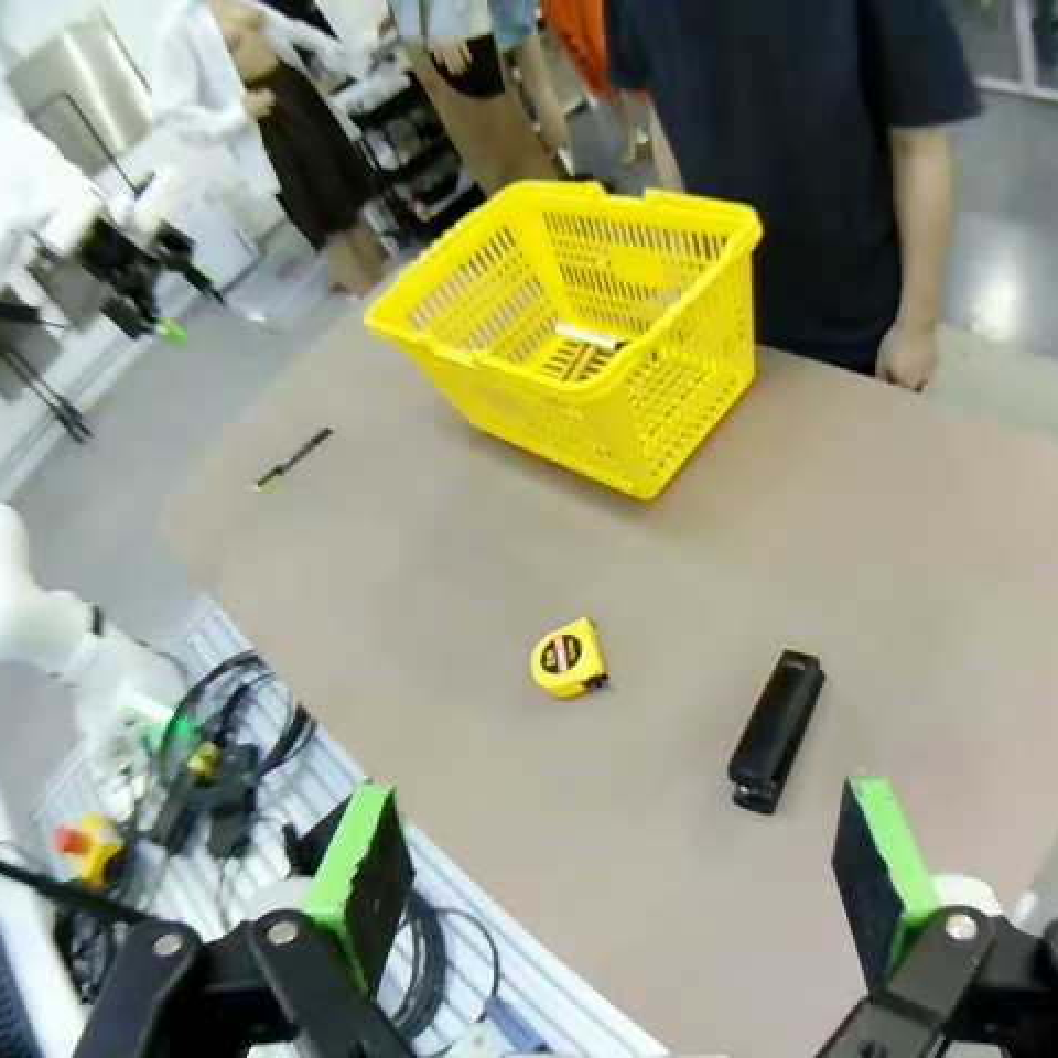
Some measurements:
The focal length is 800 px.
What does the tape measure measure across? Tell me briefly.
The real-world width of the tape measure is close to 5.7 centimetres.

